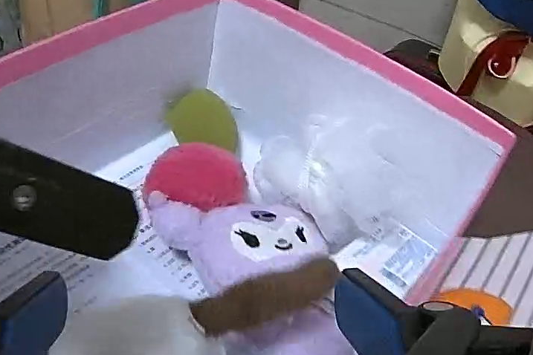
Which is it in the photo: is the red pom-pom to the left or to the right of the white fluffy toy? Answer in JSON. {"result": "left"}
The white fluffy toy is the destination. Which way should the pink box at (73, 47) be pushed: left or right? Answer in JSON. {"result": "right"}
To get the pink box at (73, 47) to the white fluffy toy, which way does it have to go in the frame: down or up? Answer in JSON. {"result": "down"}
